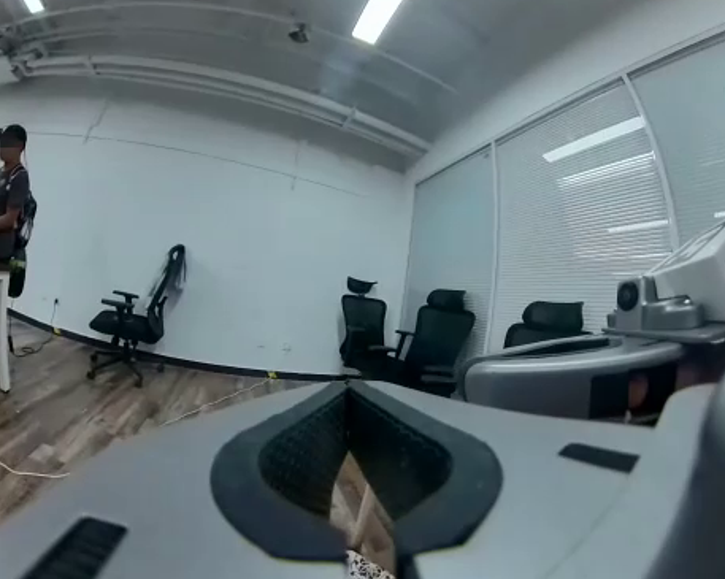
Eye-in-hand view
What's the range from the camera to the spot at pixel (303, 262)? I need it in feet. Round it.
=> roughly 8 feet
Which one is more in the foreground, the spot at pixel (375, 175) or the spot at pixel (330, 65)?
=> the spot at pixel (330, 65)
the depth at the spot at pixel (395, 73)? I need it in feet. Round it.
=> roughly 6 feet
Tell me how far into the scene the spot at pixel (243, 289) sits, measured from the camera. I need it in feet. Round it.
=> roughly 7 feet
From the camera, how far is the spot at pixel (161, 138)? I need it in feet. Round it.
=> roughly 5 feet
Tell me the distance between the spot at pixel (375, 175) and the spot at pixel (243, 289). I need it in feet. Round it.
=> roughly 6 feet
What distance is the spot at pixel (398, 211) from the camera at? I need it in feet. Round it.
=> roughly 9 feet
